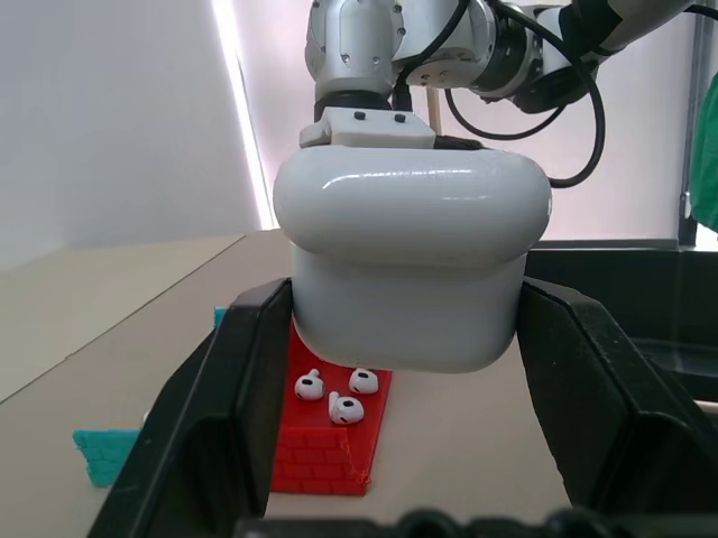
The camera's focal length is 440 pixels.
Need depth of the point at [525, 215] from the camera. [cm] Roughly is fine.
8 cm
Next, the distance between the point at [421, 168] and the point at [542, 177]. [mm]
22 mm
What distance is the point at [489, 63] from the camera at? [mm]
311 mm
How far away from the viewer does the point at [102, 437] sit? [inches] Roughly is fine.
8 in
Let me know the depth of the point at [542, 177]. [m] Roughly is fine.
0.08 m
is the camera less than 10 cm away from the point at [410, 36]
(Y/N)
N
